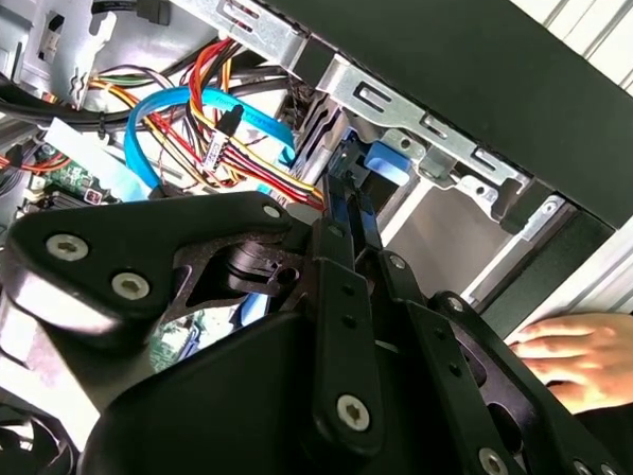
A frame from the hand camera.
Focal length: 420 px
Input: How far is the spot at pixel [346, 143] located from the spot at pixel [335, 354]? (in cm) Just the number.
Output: 10
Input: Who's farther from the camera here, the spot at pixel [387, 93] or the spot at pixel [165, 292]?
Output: spot at pixel [387, 93]
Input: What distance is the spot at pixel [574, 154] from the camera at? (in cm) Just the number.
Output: 14
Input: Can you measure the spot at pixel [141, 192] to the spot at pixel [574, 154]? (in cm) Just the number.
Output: 14
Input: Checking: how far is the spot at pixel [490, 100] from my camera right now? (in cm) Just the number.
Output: 13
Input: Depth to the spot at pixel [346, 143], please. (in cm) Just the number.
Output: 16
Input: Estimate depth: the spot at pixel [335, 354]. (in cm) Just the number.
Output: 7
